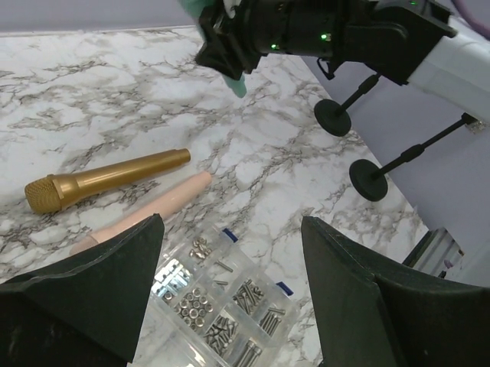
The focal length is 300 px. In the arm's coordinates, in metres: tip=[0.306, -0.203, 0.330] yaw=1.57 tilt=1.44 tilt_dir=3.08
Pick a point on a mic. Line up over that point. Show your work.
Mic: pixel (174, 199)
Going straight down, the gripper lands at: (141, 313)
Offset right in the image ≈ 0.017 m
Offset up in the image ≈ 0.159 m
Image right, in the arm's axes = (cos(yaw), sin(yaw)) = (cos(1.57), sin(1.57)) = (0.001, 1.000)
Image up, in the arm's axes = (-sin(yaw), cos(yaw)) = (-1.000, 0.001)
Move = offset right × image right + offset up × image up = 0.017 × (0.001, 1.000) + 0.159 × (-1.000, 0.001) = (-0.159, 0.017) m
Goal = tip + move = (0.306, -0.203) + (-0.159, 0.017) = (0.147, -0.186) m
Distance to move = √((-0.159)² + 0.017²) = 0.160 m
Lined up before moving (within 0.02 m)? 0.160 ≥ 0.02, so no
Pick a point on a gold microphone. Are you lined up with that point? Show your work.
Gold microphone: pixel (53, 193)
Going straight down, the gripper lands at: (141, 313)
Offset right in the image ≈ -0.133 m
Offset up in the image ≈ 0.123 m
Image right, in the arm's axes = (cos(yaw), sin(yaw)) = (cos(1.57), sin(1.57)) = (0.001, 1.000)
Image up, in the arm's axes = (-sin(yaw), cos(yaw)) = (-1.000, 0.001)
Move = offset right × image right + offset up × image up = -0.133 × (0.001, 1.000) + 0.123 × (-1.000, 0.001) = (-0.123, -0.133) m
Goal = tip + move = (0.306, -0.203) + (-0.123, -0.133) = (0.183, -0.336) m
Distance to move = √((-0.123)² + (-0.133)²) = 0.181 m
Lined up (within 0.02 m)? 0.181 ≥ 0.02, so no
